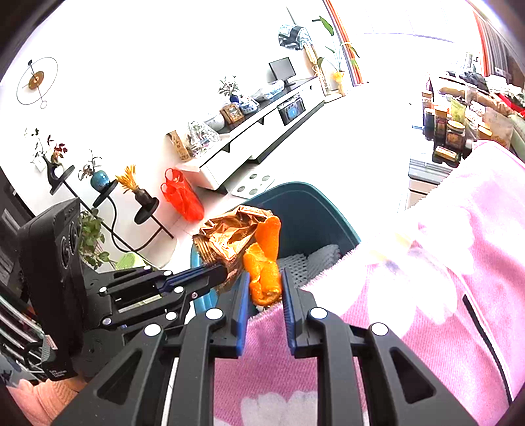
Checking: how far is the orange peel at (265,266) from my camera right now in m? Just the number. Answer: 0.13
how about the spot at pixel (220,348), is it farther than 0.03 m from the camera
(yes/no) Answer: yes
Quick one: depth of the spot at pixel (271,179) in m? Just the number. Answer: 1.50
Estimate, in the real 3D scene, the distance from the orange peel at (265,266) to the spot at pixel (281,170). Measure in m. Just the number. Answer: 1.50
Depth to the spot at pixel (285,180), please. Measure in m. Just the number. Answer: 1.44
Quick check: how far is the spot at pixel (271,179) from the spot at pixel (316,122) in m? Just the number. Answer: 1.07
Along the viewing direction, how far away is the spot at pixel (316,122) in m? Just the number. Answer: 1.96
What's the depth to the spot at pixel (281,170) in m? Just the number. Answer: 1.54
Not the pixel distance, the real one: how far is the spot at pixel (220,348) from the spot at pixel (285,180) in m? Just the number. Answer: 1.44
